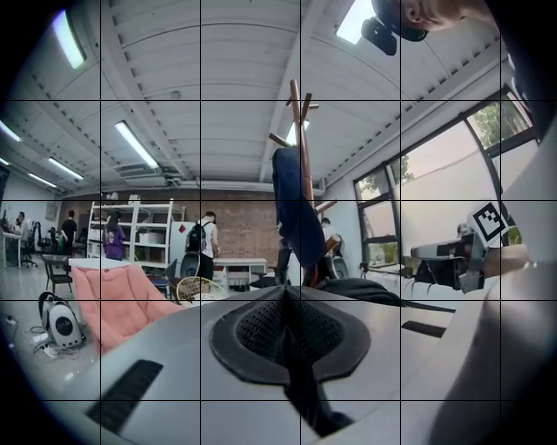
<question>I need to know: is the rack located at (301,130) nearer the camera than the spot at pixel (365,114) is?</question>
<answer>yes</answer>
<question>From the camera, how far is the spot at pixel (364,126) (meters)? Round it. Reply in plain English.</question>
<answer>Its depth is about 1.7 meters.</answer>
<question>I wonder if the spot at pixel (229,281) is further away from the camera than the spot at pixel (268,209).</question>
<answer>no</answer>
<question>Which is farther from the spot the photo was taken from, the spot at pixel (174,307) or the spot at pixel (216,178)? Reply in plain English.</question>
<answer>It's the spot at pixel (216,178).</answer>
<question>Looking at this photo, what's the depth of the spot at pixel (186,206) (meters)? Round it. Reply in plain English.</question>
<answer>About 2.9 meters from the camera.</answer>
